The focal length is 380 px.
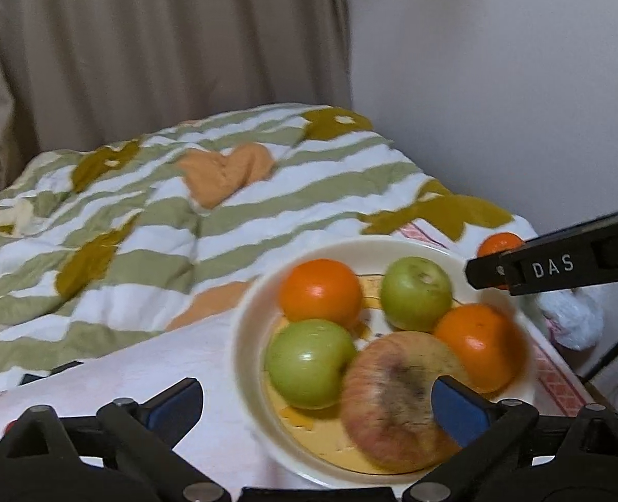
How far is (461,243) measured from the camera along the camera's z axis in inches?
18.87

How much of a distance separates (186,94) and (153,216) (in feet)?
2.40

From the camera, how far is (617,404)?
0.55 m

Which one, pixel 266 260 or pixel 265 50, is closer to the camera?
pixel 266 260

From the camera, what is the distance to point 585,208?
1.888ft

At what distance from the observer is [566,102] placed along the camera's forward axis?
1.770 ft

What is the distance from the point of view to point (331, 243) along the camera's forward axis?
30.1cm

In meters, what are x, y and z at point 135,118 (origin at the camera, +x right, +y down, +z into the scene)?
(-0.594, -0.472, 1.183)

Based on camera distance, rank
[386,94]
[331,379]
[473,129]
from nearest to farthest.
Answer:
1. [331,379]
2. [473,129]
3. [386,94]

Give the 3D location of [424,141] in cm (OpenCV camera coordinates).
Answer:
(31.4, -30.6, 99.5)

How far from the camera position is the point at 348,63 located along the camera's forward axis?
1204 mm

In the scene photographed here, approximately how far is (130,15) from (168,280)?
947mm

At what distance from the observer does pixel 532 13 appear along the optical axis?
1.703ft

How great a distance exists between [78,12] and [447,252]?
1265mm

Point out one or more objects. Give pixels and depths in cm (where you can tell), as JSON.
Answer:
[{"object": "small orange mandarin", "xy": [499, 245]}, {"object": "plate", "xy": [250, 348], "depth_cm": 24.5}, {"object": "big russet apple", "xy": [396, 400], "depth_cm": 16.3}]

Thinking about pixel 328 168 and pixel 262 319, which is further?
pixel 328 168

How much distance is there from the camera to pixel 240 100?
4.280ft

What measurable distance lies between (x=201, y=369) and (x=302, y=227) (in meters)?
0.42
